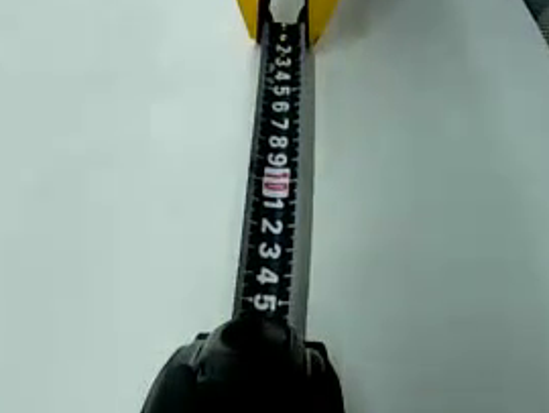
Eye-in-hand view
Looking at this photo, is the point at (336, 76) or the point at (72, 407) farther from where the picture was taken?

point at (336, 76)

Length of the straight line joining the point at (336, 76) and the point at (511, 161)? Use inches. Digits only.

4.2

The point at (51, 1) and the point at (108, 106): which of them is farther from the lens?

point at (51, 1)

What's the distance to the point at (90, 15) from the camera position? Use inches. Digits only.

10.3

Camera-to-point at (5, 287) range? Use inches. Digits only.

6.9

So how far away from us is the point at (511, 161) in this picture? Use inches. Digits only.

8.1

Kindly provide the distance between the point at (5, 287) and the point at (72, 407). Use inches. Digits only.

2.7

